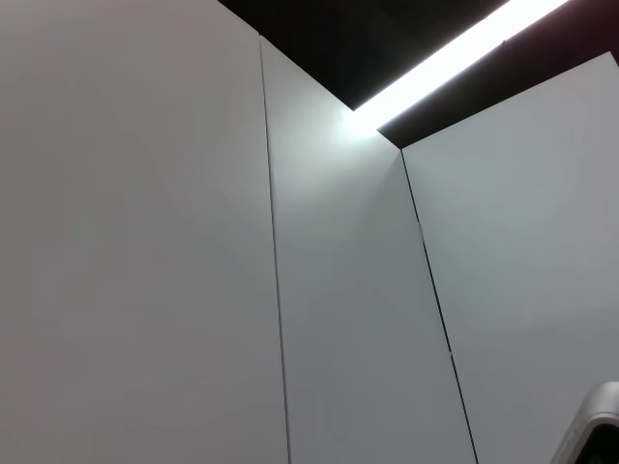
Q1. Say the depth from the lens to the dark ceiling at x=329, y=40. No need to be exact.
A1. Maybe 2.95 m.

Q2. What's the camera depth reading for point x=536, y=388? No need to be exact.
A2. Roughly 0.85 m from the viewpoint.

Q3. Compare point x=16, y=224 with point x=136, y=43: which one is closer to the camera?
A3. It looks like point x=16, y=224 is nearer.

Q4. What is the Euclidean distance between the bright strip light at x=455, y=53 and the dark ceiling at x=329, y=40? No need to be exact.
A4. That's roughly 0.71 m.

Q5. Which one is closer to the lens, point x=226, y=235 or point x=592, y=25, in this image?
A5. The closer one is point x=226, y=235.

